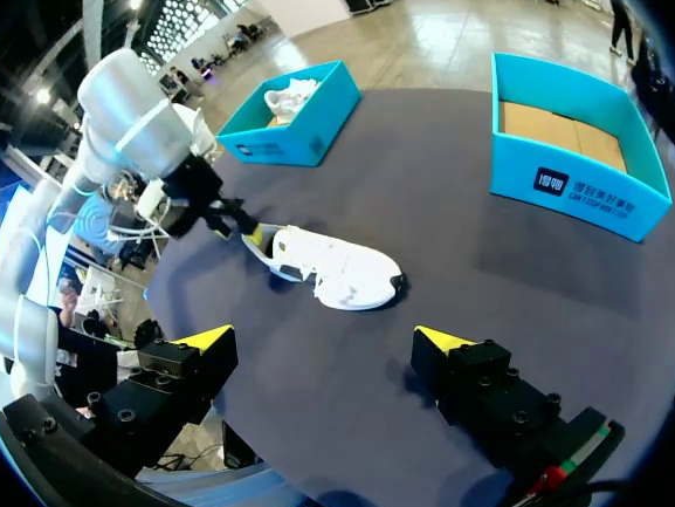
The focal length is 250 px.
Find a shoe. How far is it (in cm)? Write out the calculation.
Location: (351, 275)
Opposite edges: (313, 293), (329, 236)
Size in pixels = sqrt((329 - 313)**2 + (293 - 236)**2) = 59 px
Actual size ~ 9.2 cm
Distance from the camera = focal length * actual size / size in pixels = 250 * 9.2 / 59 = 39.0 cm
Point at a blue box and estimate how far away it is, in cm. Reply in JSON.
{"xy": [300, 143], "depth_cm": 53.9}
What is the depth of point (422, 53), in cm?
200.9
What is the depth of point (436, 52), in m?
1.929
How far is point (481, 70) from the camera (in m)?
1.550
